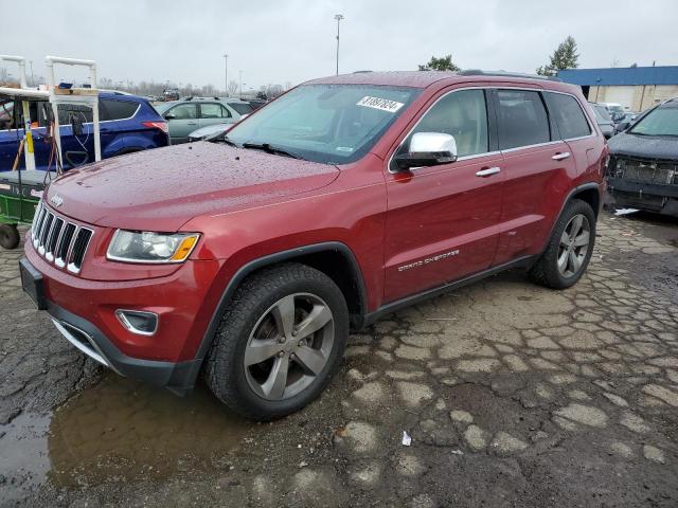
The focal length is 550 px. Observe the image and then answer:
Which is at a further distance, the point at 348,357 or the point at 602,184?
the point at 602,184

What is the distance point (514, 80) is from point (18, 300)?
417 centimetres

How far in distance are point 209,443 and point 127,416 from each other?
52 cm

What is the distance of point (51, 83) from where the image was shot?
5.64m

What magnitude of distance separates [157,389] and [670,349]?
3.40 m

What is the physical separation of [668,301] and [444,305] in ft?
6.67

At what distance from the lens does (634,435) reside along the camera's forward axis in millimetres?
2822

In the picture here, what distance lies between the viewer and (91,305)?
2375 millimetres

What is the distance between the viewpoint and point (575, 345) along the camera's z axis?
3830mm

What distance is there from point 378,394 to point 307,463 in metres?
0.71

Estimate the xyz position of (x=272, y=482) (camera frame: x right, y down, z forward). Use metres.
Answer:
(-0.29, 1.01, 2.43)

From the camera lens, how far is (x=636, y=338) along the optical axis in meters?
3.99

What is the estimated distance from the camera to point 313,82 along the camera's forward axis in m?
4.20

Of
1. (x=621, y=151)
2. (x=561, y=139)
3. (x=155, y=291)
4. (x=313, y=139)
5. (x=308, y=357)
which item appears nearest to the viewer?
(x=155, y=291)

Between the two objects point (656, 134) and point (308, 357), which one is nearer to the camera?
point (308, 357)

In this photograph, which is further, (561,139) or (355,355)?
(561,139)

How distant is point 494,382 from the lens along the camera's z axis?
329 centimetres

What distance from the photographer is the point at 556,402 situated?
310 centimetres

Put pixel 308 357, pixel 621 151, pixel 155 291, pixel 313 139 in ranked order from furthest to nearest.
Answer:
1. pixel 621 151
2. pixel 313 139
3. pixel 308 357
4. pixel 155 291

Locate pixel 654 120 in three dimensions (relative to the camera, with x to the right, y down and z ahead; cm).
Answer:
(502, -213, 877)

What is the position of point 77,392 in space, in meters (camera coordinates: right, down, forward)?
(-1.47, 0.78, 3.09)

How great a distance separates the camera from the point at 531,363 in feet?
11.6

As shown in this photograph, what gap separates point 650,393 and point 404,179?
75.8 inches
